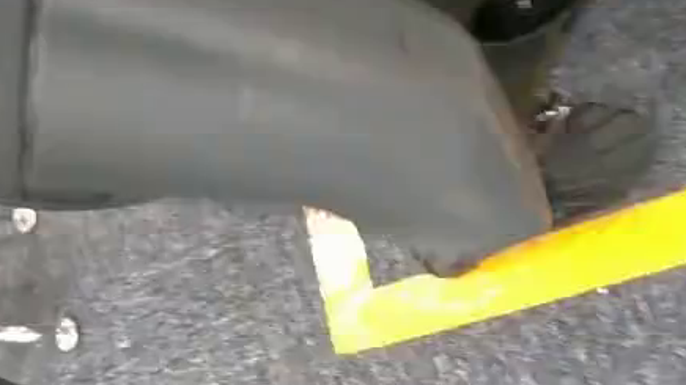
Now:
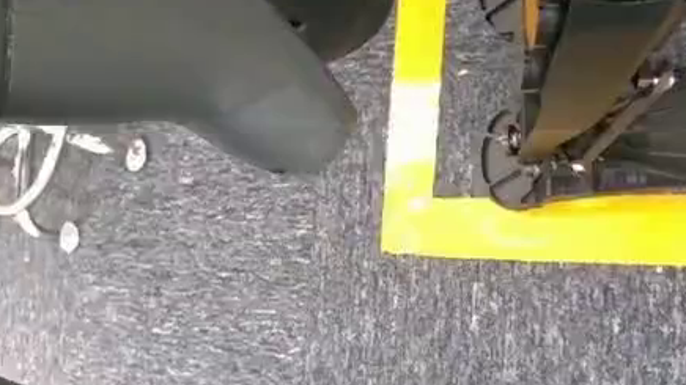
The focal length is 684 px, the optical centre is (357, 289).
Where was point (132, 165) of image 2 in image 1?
[65, 346]
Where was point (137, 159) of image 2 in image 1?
[68, 338]
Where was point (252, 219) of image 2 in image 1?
[200, 362]
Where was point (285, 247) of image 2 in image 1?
[240, 380]
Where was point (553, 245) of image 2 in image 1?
[498, 298]
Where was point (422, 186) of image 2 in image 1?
[359, 281]
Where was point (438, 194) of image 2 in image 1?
[376, 283]
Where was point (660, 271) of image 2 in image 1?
[603, 292]
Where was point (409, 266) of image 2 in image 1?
[369, 360]
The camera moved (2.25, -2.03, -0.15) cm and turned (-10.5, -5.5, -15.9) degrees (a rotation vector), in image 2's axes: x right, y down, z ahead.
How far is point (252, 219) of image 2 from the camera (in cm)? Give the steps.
Same point in image 1: (200, 362)
Lens distortion: small
Without the rotation = (200, 362) rotated by (10.5, 5.5, 15.9) degrees = (270, 201)
Disparity in x = 270 - 252 = 18 px
Pixels from centre = 270 - 357 = -87 px
Depth = (focal length · move right - pixels from centre · move ahead) / disparity = (684 · 2.25 - (-87) · (-0.15)) / 18 = (1539 - 13.05) / 18 = 1525.95 / 18 = 84.8 cm
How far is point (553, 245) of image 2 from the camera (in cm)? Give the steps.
Same point in image 1: (498, 298)
Lens distortion: small
Without the rotation = (498, 298) rotated by (10.5, 5.5, 15.9) degrees = (578, 221)
Disparity in x = 578 - 553 = 25 px
Pixels from centre = 578 - 357 = 221 px
Depth = (focal length · move right - pixels from centre · move ahead) / disparity = (684 · 2.25 - 221 · (-0.15)) / 25 = (1539 - (-33.15)) / 25 = 1572.15 / 25 = 62.9 cm
